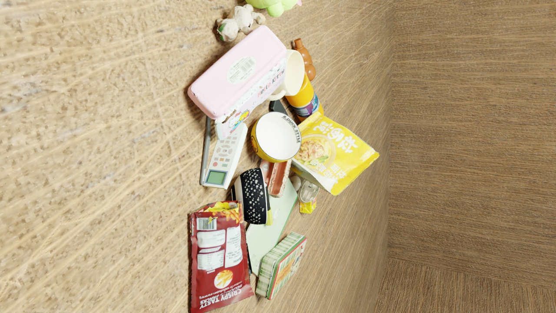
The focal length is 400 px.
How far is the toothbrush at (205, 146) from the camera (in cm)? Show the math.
Edge pixels: (209, 117), (202, 185)
True span across the line of sight ~ 12.7 cm
Span in pixels = sqrt((209 - 202)**2 + (185 - 117)**2) = 68 px
Distance from the camera = focal length * true span / span in pixels = 400 * 12.7 / 68 = 74.7 cm
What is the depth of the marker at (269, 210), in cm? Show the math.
Edge pixels: (266, 185), (267, 225)
True span across the line of sight ~ 9.4 cm
Span in pixels = sqrt((267 - 266)**2 + (225 - 185)**2) = 40 px
Distance from the camera = focal length * true span / span in pixels = 400 * 9.4 / 40 = 94.0 cm
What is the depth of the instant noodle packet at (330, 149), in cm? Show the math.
Edge pixels: (298, 125), (367, 167)
True span across the line of sight ~ 20.8 cm
Span in pixels = sqrt((367 - 298)**2 + (167 - 125)**2) = 81 px
Distance from the camera = focal length * true span / span in pixels = 400 * 20.8 / 81 = 102.7 cm
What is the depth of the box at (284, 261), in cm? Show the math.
Edge pixels: (304, 235), (256, 293)
True span across the line of sight ~ 20.3 cm
Span in pixels = sqrt((304 - 256)**2 + (293 - 235)**2) = 75 px
Distance from the camera = focal length * true span / span in pixels = 400 * 20.3 / 75 = 108.3 cm
